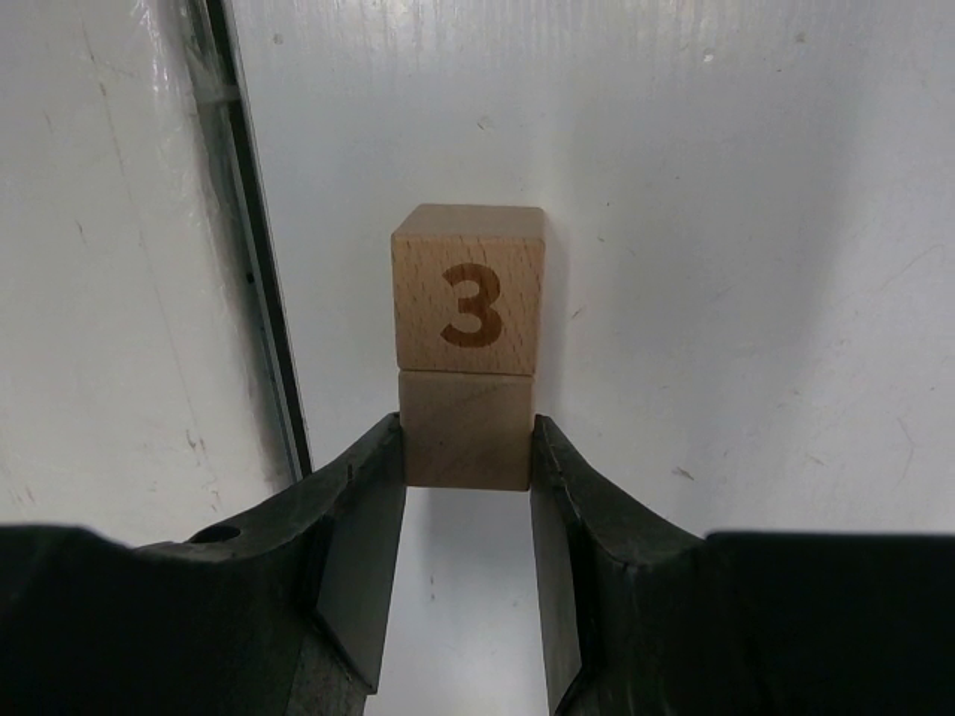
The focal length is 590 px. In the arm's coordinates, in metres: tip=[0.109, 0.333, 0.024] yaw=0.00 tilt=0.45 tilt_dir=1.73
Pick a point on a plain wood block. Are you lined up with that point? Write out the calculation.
Plain wood block: at (464, 415)
Going straight down, the gripper lands at: (468, 427)
Gap right in the image ≈ 0.002 m
Gap up in the image ≈ 0.012 m
Image right, in the arm's axes = (cos(yaw), sin(yaw)) = (cos(0.00), sin(0.00)) = (1.000, 0.000)
Image up, in the arm's axes = (-sin(yaw), cos(yaw)) = (0.000, 1.000)
Move = gap right * image right + gap up * image up = 0.002 * (1.000, 0.000) + 0.012 * (0.000, 1.000) = (0.002, 0.012) m
New position = tip + move = (0.109, 0.333) + (0.002, 0.012) = (0.111, 0.345) m
Distance to move = sqrt(0.002^2 + 0.012^2) = 0.012 m
Lined up (within 0.02 m)? 0.012 < 0.02, so yes
